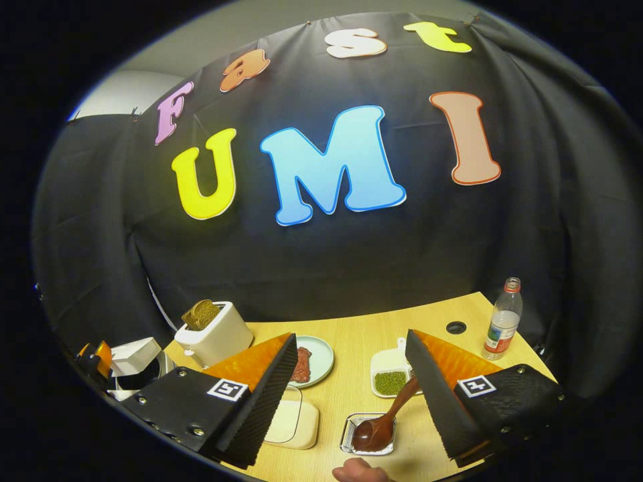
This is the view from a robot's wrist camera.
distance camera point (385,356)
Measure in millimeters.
391
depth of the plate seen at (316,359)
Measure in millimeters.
443
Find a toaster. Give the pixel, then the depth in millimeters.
(213,331), 420 mm
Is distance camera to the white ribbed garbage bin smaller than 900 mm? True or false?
Not visible.
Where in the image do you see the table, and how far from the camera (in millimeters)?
(361,348), 447 mm
